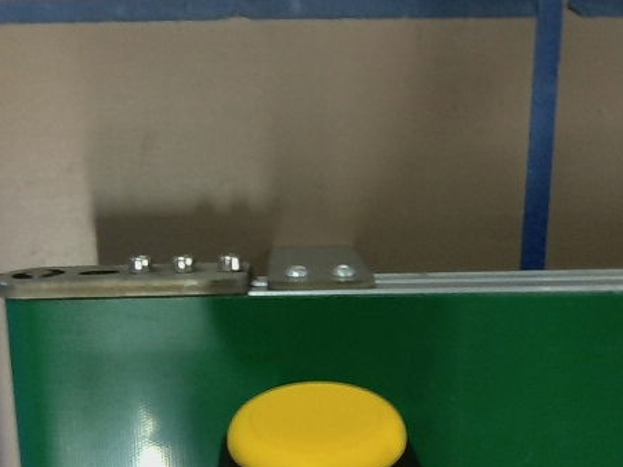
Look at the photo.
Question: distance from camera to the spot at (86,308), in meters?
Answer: Approximately 0.196 m.

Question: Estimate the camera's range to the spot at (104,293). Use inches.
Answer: Approximately 7.7 in.

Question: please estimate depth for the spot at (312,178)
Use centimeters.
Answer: Approximately 26.2 cm.

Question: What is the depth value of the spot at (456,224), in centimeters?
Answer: Approximately 26.6 cm.

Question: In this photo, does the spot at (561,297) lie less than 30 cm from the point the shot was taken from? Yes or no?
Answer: Yes.

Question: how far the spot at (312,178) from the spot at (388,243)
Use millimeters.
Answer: Approximately 41 mm.

